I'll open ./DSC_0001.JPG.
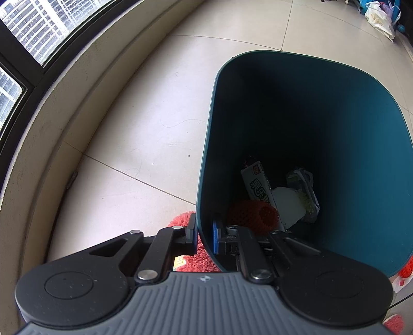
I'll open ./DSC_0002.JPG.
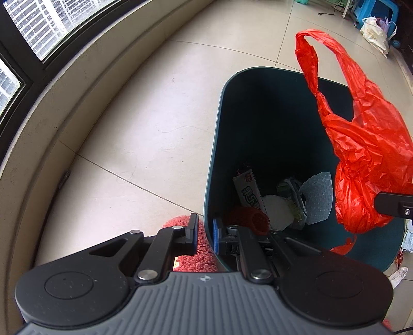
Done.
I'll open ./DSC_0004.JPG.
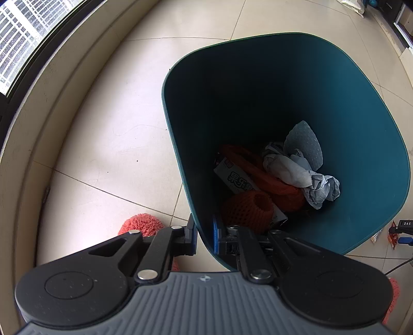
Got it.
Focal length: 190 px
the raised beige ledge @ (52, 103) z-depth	35.7 cm
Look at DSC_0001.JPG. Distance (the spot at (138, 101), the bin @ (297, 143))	40.6 cm
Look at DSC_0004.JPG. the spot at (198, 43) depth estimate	48.1 cm
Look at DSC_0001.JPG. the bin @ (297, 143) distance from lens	27.4 cm
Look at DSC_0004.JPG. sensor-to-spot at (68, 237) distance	35.0 cm
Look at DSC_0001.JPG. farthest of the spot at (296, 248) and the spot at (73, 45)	The spot at (73, 45)
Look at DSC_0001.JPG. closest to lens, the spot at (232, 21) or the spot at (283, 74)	The spot at (283, 74)
